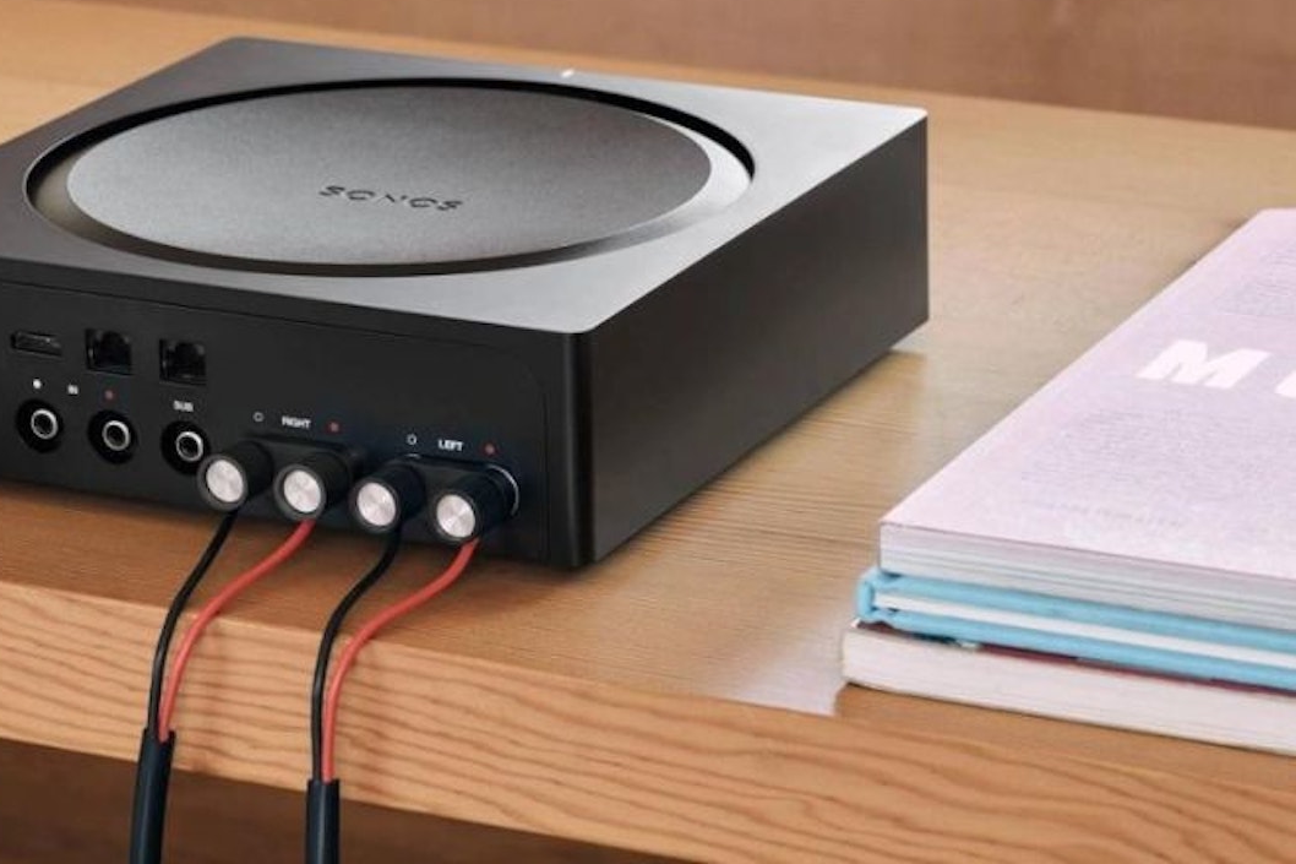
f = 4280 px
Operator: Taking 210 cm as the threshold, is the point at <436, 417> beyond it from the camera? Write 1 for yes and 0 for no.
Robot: 0
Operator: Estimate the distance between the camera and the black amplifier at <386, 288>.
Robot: Maybe 105 cm.
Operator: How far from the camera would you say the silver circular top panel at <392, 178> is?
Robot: Around 116 cm.
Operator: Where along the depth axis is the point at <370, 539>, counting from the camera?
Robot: 106 cm.
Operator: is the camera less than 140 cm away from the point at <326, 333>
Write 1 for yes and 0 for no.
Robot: 1
